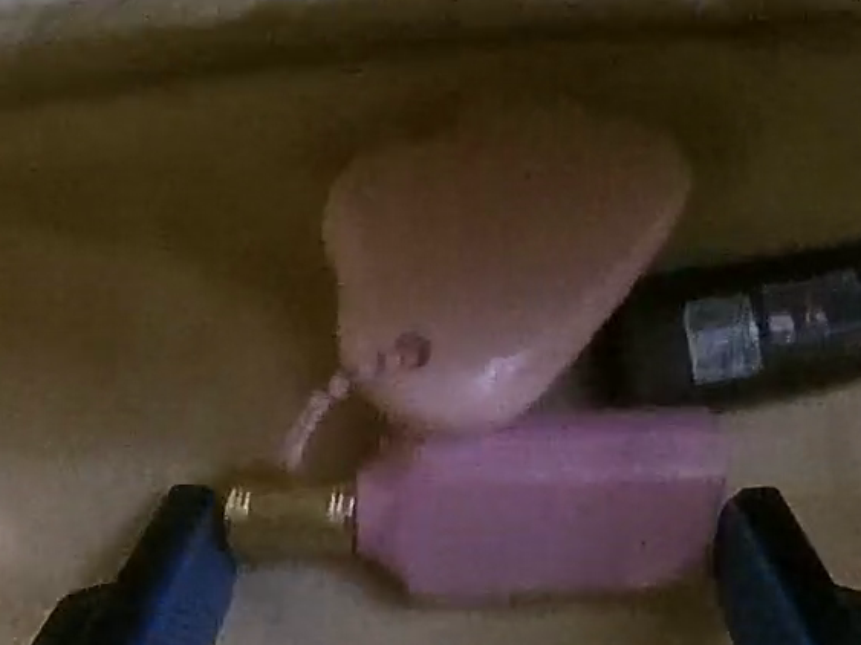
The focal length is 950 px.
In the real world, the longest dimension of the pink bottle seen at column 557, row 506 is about 0.06m.
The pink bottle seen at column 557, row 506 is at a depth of 0.11m.
